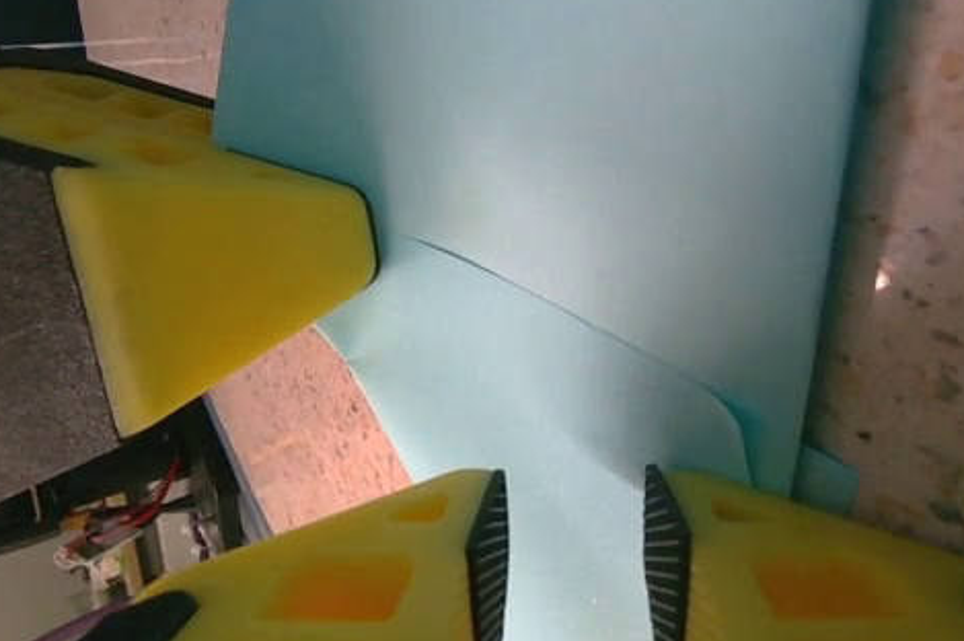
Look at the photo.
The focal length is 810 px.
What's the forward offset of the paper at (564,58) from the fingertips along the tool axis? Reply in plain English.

Along where the gripper points, the separation between its tips and the paper at (564,58) is 2.2 centimeters.

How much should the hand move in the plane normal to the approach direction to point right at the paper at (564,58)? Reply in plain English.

The in-plane displacement from the gripper axis to the paper at (564,58) amounts to 0.2 centimeters left and 4.7 centimeters up.

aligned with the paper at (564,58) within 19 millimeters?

No.

